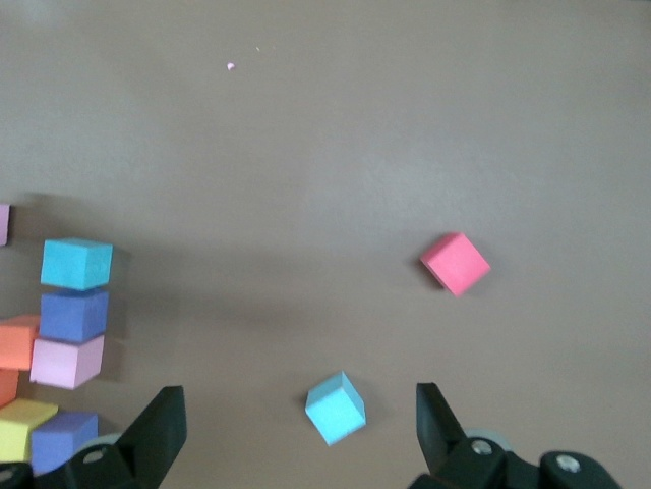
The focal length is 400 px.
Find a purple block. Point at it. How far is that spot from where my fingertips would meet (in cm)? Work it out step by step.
Where the fingertips would meet: at (301, 389), depth ≈ 16.4 cm
Purple block: at (73, 316), depth ≈ 53.0 cm
Forward = object depth − fingertip depth = 53.0 − 16.4 = 36.6 cm
Right of the fingertips ≈ -33.4 cm
Down from the fingertips ≈ 3.5 cm
Straight-line distance = √(forward² + right² + down²) = √(36.6² + (-33.4)² + 3.5²) = 49.7 cm
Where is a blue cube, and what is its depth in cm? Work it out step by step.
Position in the image: (336, 406)
Edge pixels: (320, 384), (351, 432)
Apparent size = √((351 − 320)² + (432 − 384)²) = 57 px
True size ≈ 7.7 cm
Distance from the camera = focal length × true size / apparent size = 400 × 7.7 / 57 = 54.0 cm
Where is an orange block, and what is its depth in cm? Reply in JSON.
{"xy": [18, 331], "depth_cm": 52.4}
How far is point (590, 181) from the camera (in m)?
0.555
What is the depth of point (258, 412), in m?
0.595
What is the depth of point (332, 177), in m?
0.567
